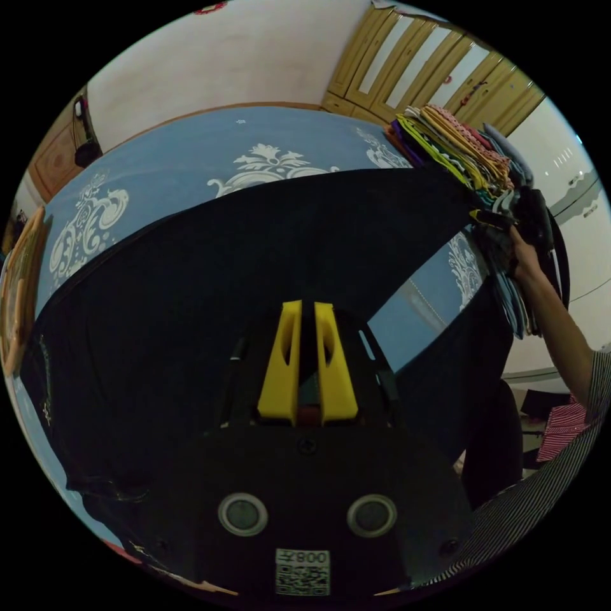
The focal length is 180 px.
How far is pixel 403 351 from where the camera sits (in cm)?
26.2

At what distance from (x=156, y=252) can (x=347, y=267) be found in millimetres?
282

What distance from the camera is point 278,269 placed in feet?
0.767

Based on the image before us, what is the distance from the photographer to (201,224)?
215 millimetres

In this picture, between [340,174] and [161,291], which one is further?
[340,174]

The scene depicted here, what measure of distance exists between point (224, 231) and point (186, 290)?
97 mm

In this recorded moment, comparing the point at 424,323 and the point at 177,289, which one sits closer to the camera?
the point at 177,289

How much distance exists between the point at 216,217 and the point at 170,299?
0.442 ft

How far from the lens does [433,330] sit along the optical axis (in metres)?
0.291

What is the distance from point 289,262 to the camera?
24.1cm

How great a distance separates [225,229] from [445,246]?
0.516 metres

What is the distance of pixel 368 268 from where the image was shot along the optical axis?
0.910 feet

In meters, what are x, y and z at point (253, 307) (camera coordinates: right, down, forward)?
(-0.066, -0.005, 0.213)

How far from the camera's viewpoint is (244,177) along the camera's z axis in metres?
0.268

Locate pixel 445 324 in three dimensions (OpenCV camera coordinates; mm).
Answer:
(283, 26, 305)

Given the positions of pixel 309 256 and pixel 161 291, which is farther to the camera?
pixel 309 256

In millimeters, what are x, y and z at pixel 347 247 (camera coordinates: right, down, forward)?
(65, -103, 272)

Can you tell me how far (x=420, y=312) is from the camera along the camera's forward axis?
11.48 inches

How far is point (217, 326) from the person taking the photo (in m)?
0.196

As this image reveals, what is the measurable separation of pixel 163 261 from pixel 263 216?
0.519 ft

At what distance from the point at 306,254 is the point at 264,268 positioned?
0.065 metres
